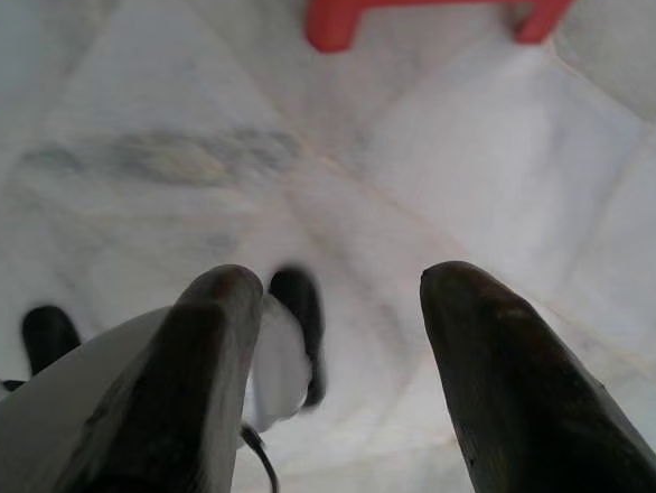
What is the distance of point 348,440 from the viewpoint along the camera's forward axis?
2.133 ft

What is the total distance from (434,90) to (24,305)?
641 mm

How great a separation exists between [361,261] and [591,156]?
1.180 feet

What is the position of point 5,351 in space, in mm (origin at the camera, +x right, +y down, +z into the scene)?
(-452, 146, 627)

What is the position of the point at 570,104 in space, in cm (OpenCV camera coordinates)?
(34.0, -19.8, 63.4)

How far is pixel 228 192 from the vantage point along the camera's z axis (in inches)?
24.34

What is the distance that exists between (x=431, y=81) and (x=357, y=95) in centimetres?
10.3

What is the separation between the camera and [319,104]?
24.22 inches

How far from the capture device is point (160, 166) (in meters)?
0.615

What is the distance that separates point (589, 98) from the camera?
0.635m

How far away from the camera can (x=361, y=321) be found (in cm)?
63.7

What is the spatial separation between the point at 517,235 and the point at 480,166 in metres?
0.112

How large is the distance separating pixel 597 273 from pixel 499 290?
0.676 meters

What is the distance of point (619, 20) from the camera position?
63.2 centimetres

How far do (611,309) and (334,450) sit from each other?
45.2 centimetres

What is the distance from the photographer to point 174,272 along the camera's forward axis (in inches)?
24.54

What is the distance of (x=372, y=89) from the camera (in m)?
0.616

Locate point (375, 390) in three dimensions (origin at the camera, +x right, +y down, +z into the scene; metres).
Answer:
(0.068, 0.205, 0.645)
